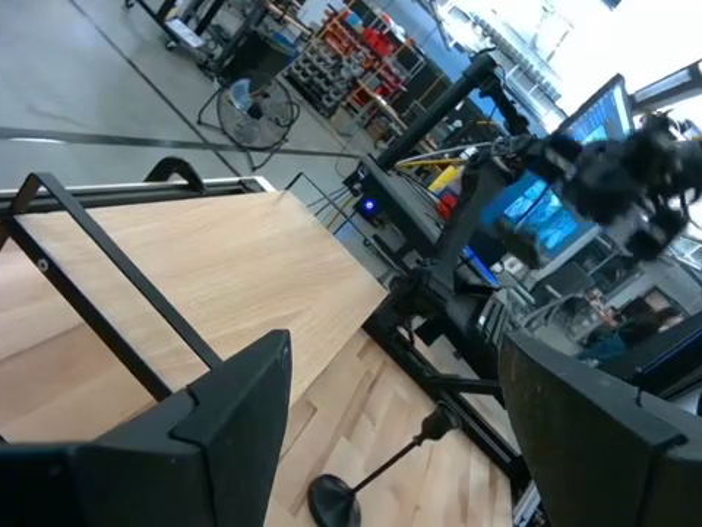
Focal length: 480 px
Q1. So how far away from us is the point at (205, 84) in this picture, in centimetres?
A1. Close to 320.7 centimetres.

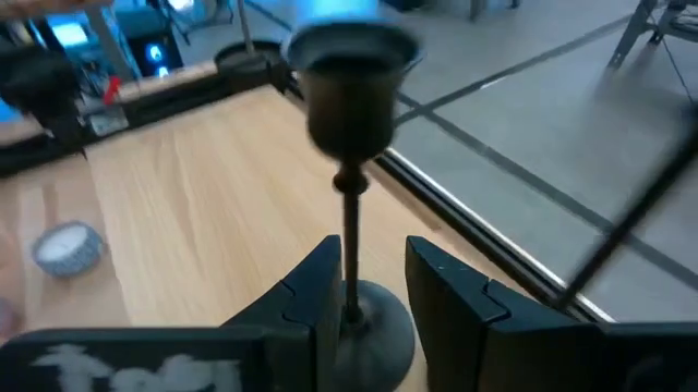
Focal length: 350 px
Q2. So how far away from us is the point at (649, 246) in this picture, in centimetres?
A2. Close to 138.2 centimetres.

